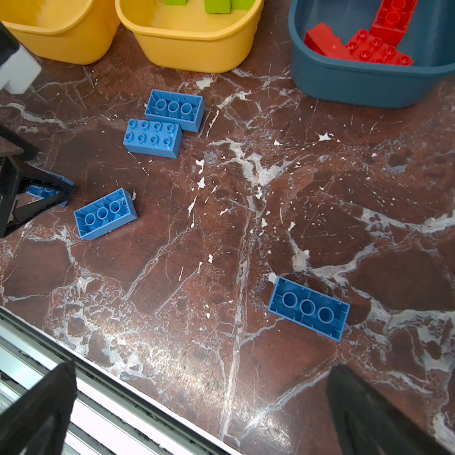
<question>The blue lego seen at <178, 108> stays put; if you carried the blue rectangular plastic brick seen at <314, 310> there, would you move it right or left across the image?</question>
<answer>left</answer>
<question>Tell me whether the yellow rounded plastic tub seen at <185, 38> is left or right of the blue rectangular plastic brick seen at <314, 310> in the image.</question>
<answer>left</answer>
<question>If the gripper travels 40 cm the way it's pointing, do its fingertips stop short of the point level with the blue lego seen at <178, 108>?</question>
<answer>Nope.</answer>
